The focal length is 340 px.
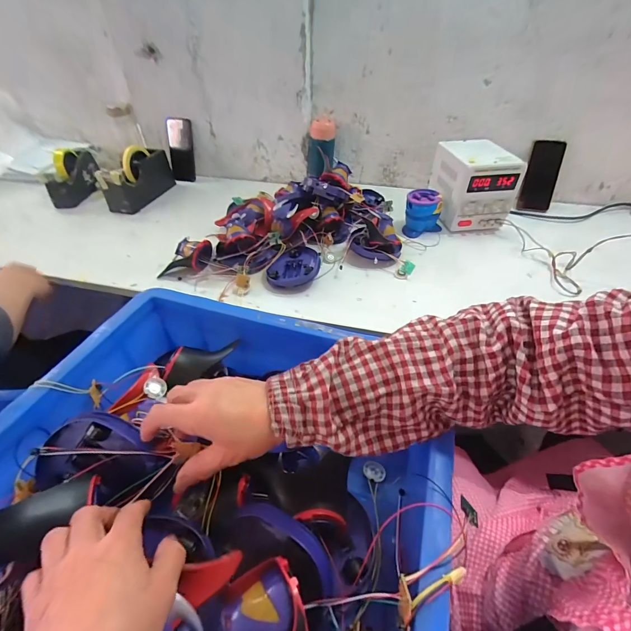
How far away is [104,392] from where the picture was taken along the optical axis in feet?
1.303

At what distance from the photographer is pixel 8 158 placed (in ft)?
3.116

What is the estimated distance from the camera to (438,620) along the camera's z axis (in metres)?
0.221

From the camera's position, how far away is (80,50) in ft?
2.802

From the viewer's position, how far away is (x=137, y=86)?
900mm

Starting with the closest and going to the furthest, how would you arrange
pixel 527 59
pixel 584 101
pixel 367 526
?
pixel 367 526 < pixel 584 101 < pixel 527 59

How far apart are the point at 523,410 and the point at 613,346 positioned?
7.6 cm

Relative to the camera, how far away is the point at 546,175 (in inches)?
35.11

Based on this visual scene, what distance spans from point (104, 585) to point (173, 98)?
104.7 centimetres

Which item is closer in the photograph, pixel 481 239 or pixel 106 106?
pixel 481 239

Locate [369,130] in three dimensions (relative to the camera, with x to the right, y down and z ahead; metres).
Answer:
(0.142, -0.489, 0.885)

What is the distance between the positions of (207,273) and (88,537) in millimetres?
500

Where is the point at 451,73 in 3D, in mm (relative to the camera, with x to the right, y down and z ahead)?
(285, -509, 707)

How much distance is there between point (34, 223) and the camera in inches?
32.14

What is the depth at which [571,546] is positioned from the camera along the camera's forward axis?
13.03 inches

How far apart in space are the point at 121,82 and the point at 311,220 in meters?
0.690

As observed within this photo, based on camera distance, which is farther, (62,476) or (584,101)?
(584,101)

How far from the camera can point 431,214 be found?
0.759 meters

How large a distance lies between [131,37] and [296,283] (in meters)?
0.764

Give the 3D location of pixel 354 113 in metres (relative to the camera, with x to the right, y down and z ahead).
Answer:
(0.098, -0.510, 0.849)

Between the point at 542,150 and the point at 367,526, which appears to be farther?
the point at 542,150

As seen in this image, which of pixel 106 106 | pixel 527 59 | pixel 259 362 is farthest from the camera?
pixel 106 106

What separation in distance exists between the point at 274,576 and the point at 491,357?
24.2 cm
